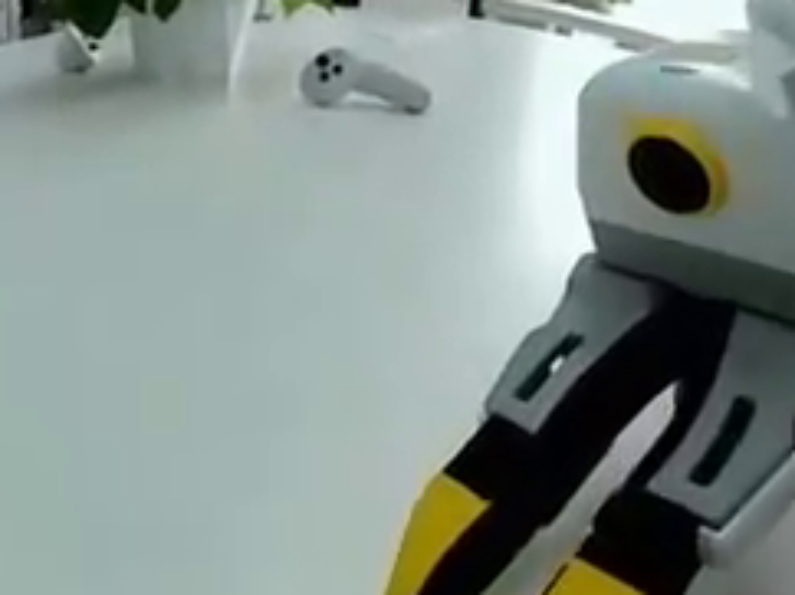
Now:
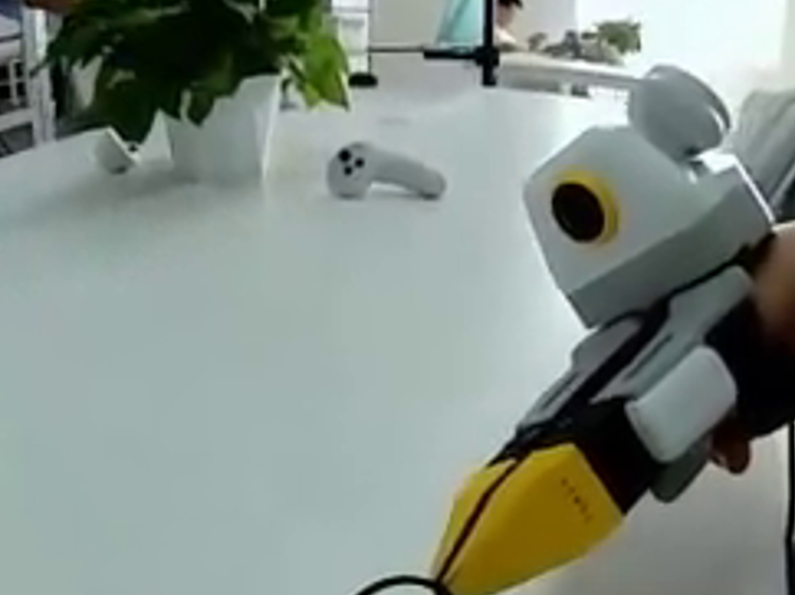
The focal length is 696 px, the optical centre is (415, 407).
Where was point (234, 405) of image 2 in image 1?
[170, 331]
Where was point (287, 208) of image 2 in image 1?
[257, 115]
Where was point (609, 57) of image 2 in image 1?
[597, 5]
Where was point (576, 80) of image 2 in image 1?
[562, 22]
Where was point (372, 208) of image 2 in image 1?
[349, 120]
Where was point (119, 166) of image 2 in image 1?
[79, 64]
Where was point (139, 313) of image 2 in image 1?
[73, 219]
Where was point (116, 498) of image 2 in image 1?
[15, 442]
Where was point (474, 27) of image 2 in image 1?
out of view
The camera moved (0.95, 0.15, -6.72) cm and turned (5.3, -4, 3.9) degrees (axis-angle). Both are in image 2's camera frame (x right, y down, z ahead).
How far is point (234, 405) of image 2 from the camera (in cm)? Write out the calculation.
Match in image 1: (170, 331)
Lens distortion: too large to triangulate
Estimated depth: about 36.7 cm
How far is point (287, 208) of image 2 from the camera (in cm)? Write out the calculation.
Match in image 1: (257, 115)
Lens distortion: too large to triangulate
Estimated depth: about 68.4 cm
